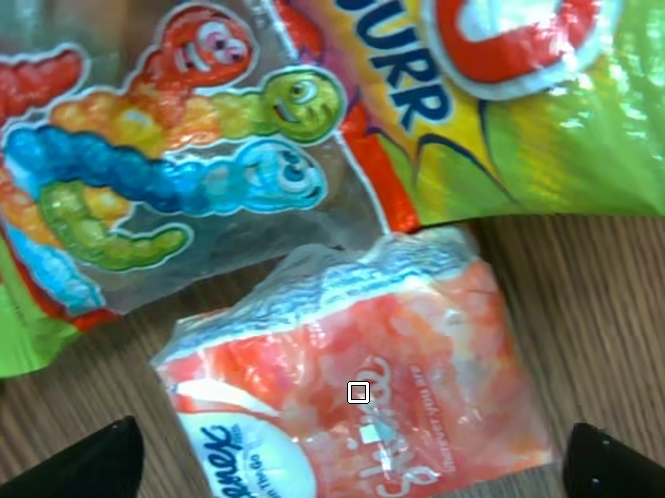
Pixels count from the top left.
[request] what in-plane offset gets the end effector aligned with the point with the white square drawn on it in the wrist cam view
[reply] Right 0.0 inches, up 0.4 inches.
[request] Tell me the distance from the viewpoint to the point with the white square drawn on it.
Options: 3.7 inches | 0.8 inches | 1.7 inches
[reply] 3.7 inches
